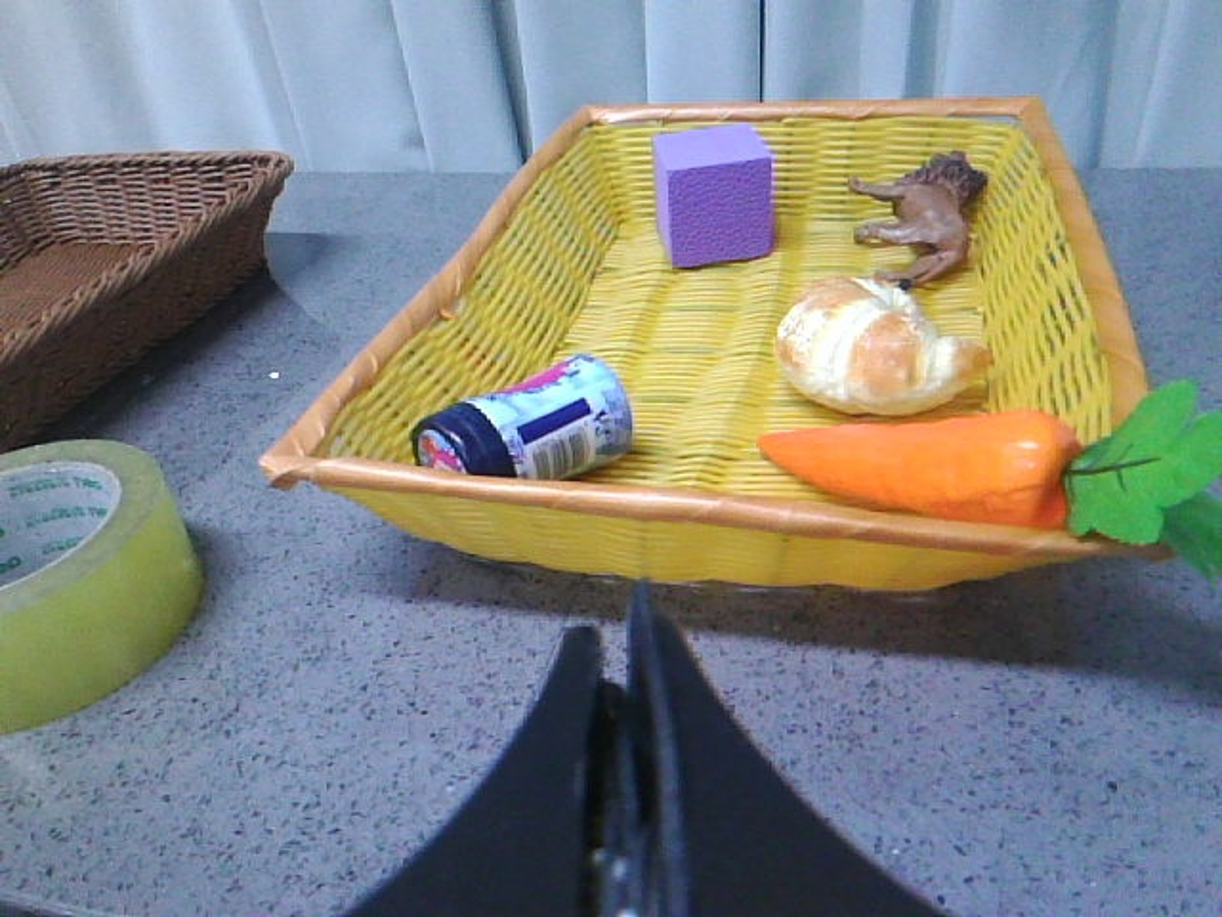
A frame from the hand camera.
Which side of the small can at column 527, row 421 would I tap, right or left as seen in the image, to move it closer to the croissant at column 867, row 346? Answer: left
If someone at the camera is told to take the rightmost of the two, which do they pick, the small can at column 527, row 421 or the croissant at column 867, row 346? Answer: the croissant
Which way does the carrot at column 919, row 469 travel if it's shoved inward, toward the photo's middle, left or right? Answer: left
